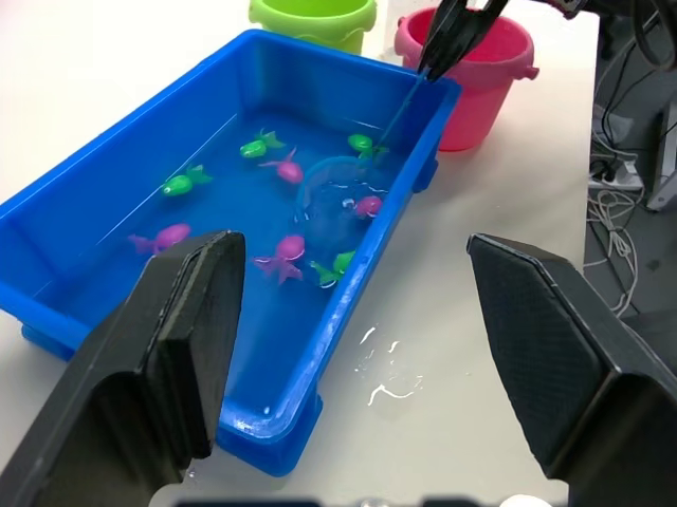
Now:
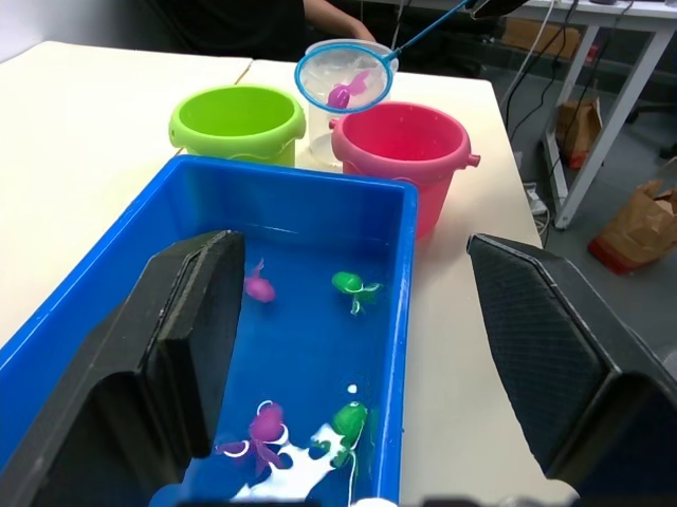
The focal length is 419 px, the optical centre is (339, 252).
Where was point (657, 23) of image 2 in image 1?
out of view
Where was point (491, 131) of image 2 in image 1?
[581, 68]
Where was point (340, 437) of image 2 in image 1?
hidden
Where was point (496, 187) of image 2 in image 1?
[563, 122]
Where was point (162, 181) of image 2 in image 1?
[232, 48]
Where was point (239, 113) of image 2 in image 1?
[318, 2]
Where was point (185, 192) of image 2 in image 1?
[252, 65]
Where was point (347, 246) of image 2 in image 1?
[388, 141]
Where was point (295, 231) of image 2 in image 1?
[343, 119]
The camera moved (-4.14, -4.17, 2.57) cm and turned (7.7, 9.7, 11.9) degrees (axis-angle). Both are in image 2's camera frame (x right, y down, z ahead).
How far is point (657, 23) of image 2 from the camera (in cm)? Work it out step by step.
In image 1: out of view, so can't triangulate
Depth ≈ 95.1 cm
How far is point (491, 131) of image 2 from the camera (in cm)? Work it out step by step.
In image 1: (581, 68)
Lens distortion: small
Without the rotation = (581, 68) rotated by (-7.7, -9.7, -11.9) degrees = (454, 108)
Parallax in x = 454 - 491 = -37 px
Pixels from centre = 454 - 339 = 115 px
Depth = (focal length × move right - pixels from centre × move ahead) / parallax = (419 × (-4.14) - 115 × 2.57) / (-37) = (-1734.66 - 295.55) / (-37) = -2030.21 / (-37) = 54.9 cm
